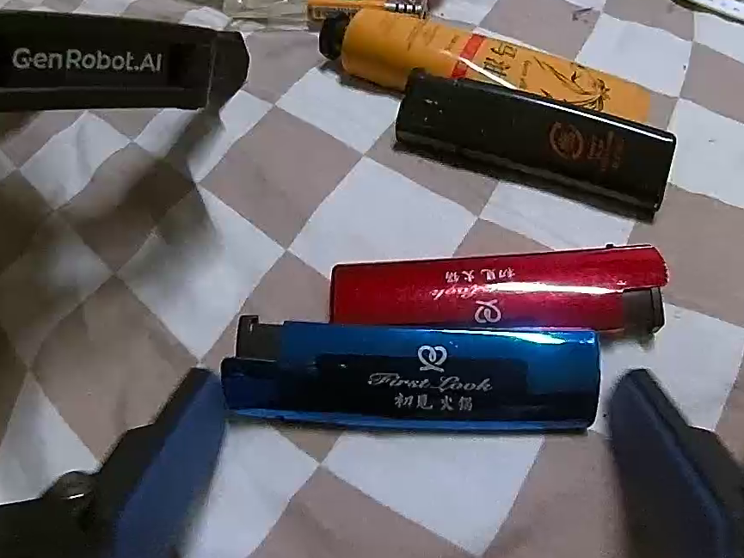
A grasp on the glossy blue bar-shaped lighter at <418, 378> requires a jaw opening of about 2.1 centimeters.
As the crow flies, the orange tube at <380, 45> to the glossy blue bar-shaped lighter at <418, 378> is 10.8 centimeters.
